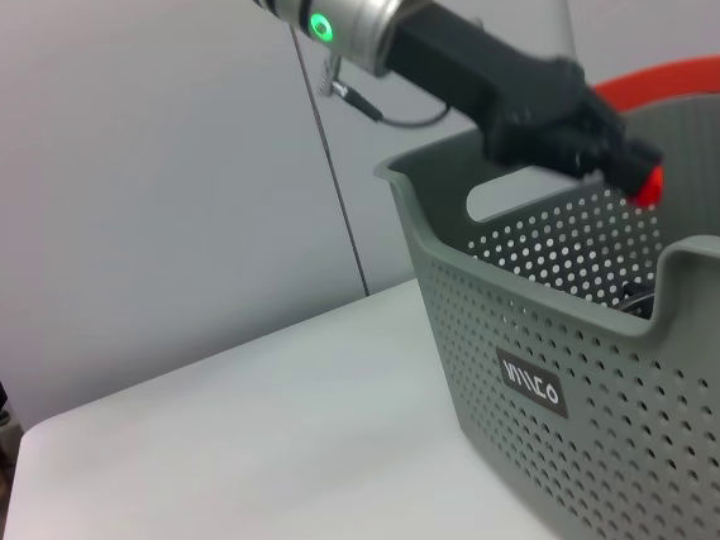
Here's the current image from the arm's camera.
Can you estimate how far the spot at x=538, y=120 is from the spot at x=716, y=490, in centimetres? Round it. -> 22cm
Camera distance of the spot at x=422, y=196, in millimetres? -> 513mm
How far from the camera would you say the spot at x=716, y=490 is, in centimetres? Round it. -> 27cm
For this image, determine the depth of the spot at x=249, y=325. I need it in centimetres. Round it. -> 87cm
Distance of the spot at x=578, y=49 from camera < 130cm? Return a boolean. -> true
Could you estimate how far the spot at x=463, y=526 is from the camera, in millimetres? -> 453mm
